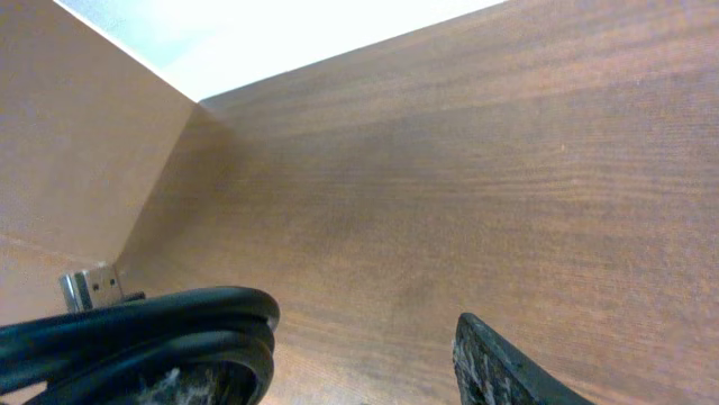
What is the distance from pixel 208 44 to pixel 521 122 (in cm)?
56.8

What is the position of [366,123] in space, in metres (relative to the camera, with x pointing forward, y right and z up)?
(0.466, 0.013, 0.099)

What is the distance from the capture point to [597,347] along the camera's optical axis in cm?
23.1

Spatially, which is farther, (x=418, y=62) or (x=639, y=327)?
(x=418, y=62)

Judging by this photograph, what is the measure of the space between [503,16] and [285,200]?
344 mm

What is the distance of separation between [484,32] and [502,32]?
22mm

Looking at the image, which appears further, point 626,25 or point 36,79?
point 36,79

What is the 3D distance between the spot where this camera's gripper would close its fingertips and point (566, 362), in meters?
0.211

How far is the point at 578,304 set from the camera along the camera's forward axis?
24.8 centimetres

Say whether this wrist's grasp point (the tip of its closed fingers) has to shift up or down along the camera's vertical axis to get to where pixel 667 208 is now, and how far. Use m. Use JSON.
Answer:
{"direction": "up", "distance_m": 0.030}

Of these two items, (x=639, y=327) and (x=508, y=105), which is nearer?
(x=639, y=327)

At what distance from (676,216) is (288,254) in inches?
14.25

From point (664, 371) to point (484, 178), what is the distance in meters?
0.182

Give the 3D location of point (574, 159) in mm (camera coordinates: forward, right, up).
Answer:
(292, 176, 34)

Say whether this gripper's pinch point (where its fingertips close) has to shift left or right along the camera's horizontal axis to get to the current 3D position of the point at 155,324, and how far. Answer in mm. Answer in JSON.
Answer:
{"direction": "left", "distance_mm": 42}

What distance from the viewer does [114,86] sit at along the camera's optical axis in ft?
2.404

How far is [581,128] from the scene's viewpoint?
300 mm

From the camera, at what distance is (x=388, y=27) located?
501 mm

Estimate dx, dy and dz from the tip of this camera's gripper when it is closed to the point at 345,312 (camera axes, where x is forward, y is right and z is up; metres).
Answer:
(0.262, -0.010, -0.074)

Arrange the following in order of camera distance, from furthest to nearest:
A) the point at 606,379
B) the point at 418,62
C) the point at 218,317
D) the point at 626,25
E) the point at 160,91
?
the point at 160,91 > the point at 418,62 > the point at 626,25 > the point at 606,379 > the point at 218,317

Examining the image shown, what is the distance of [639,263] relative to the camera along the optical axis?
0.238 m

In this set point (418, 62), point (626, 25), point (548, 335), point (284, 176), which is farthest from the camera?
point (284, 176)

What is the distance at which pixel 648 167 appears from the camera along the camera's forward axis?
0.850 feet

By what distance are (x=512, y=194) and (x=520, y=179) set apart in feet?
0.048

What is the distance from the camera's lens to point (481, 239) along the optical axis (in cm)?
30.9

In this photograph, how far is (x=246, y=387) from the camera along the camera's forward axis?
0.088 m

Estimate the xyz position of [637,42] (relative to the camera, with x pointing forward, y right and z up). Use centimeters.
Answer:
(30.4, 23.7, 13.4)
